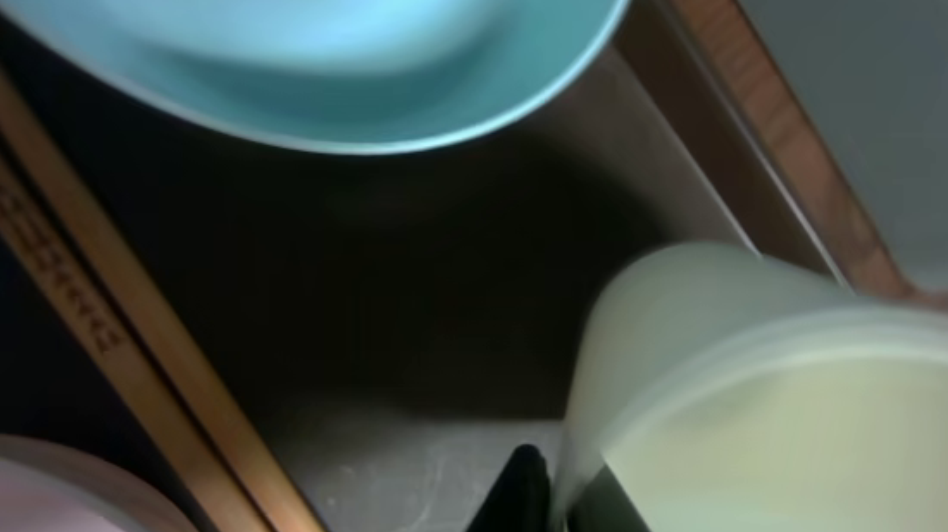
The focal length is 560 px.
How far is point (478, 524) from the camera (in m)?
0.07
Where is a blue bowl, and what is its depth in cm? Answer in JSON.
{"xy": [300, 71], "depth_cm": 12.7}
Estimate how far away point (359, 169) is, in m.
0.13
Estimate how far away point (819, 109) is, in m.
0.19
